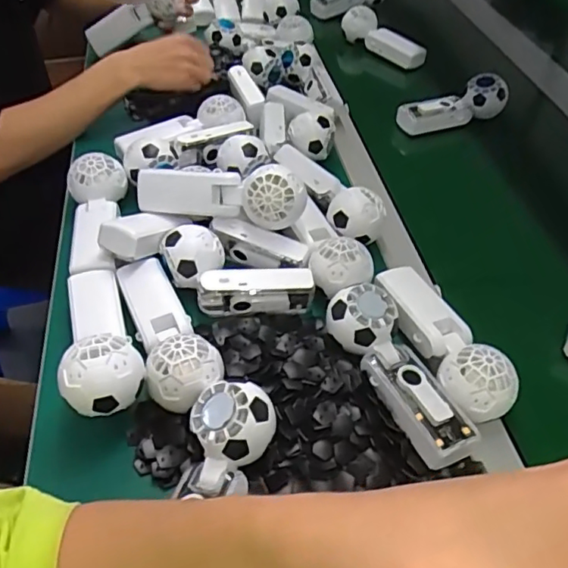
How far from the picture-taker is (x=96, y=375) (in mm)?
420

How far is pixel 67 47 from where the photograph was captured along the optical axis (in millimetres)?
1071

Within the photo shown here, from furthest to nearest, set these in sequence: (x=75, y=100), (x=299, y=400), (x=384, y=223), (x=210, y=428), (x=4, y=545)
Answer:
(x=75, y=100)
(x=384, y=223)
(x=299, y=400)
(x=210, y=428)
(x=4, y=545)

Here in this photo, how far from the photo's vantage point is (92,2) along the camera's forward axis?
97.7 cm

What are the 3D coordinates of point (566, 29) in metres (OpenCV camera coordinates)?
(0.691, -0.624, 1.381)

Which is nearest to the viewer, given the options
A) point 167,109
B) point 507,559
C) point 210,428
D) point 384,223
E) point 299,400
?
point 507,559

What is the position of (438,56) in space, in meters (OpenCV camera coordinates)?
(0.317, -0.466, 1.155)

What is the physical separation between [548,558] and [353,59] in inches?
37.39

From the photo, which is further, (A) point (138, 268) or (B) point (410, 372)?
(A) point (138, 268)

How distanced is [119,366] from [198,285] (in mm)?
131

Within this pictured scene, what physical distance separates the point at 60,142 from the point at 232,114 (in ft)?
0.764

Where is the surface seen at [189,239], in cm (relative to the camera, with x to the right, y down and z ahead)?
(-9.0, -4.2, 53.9)

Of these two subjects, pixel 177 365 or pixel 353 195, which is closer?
pixel 177 365

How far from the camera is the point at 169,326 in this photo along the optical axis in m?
0.503

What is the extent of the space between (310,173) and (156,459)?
0.353m

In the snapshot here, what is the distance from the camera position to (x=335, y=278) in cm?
53.8

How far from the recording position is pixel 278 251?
1.855 feet

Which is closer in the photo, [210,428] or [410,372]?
[210,428]

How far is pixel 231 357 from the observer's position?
48.6 centimetres

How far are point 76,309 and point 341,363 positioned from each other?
0.261 meters

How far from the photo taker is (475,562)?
161 millimetres

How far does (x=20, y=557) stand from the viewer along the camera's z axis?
29.2 centimetres

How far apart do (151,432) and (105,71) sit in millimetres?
478
